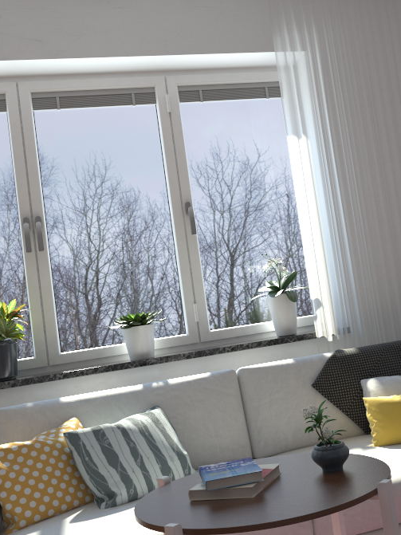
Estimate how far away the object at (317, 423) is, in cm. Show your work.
Edges: (320, 403), (337, 471)
Real size ≈ 17.5 cm
Size in pixels = √((337 − 320)² + (471 − 403)²) = 70 px
Focal length ≈ 710 px
Depth = focal length × real size / size in pixels = 710 × 17.5 / 70 = 177.5 cm
